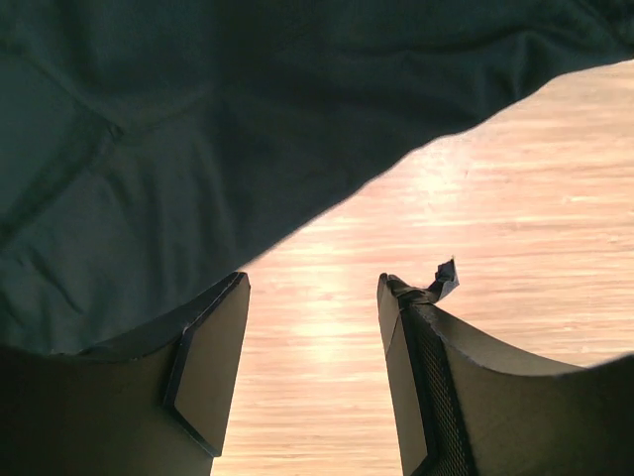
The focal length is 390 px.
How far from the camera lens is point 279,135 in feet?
0.627

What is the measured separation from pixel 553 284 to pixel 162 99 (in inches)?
9.70

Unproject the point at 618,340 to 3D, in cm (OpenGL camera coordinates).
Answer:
(20.7, -7.1, -26.4)

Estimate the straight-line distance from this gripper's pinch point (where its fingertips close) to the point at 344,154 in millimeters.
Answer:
77

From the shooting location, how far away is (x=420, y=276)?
239 millimetres

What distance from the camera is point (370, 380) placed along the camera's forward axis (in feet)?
0.945

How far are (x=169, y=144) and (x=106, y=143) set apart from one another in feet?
0.105

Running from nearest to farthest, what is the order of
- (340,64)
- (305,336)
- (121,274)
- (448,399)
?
(448,399) < (340,64) < (121,274) < (305,336)

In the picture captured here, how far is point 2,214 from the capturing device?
0.213 meters

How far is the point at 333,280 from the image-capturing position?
24.1 centimetres

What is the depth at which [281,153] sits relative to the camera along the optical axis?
0.195 meters

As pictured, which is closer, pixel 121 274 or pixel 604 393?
pixel 604 393

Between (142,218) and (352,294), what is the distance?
0.132m

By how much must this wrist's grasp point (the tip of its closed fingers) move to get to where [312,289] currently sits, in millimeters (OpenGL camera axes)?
(-1, -14, -95)

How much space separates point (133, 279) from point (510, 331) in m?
0.247

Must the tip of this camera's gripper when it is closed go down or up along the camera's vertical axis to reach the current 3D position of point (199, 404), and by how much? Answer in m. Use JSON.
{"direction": "down", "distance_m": 0.022}

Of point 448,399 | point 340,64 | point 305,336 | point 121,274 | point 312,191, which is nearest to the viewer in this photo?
point 448,399

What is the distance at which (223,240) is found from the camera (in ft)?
0.716

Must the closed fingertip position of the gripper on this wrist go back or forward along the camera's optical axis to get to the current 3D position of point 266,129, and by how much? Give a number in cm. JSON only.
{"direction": "forward", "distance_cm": 4.0}

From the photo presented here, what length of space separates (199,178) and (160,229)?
0.041 metres

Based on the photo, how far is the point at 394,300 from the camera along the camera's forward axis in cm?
12.4

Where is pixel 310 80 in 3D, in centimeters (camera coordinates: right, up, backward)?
(-0.4, 7.2, -17.9)

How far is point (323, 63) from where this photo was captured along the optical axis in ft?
0.574

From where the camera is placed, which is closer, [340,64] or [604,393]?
[604,393]

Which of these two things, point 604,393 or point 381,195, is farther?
point 381,195

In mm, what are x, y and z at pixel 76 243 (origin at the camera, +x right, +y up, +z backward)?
(-139, -3, -222)

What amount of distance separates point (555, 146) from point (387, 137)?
0.088 metres
